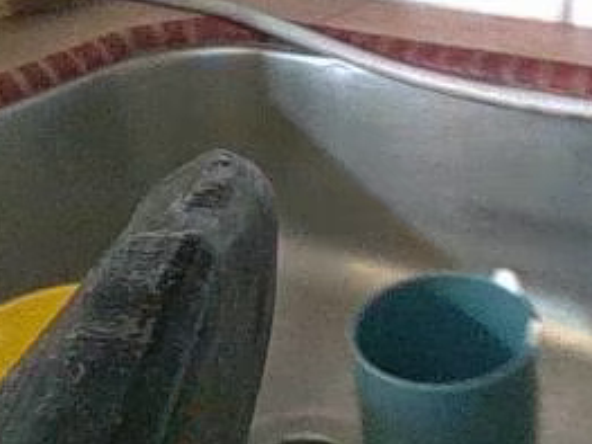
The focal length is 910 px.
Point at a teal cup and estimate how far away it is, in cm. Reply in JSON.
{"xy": [444, 397], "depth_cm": 34.3}
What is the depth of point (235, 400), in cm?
7.9
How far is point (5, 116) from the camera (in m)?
0.473
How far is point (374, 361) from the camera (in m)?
0.396
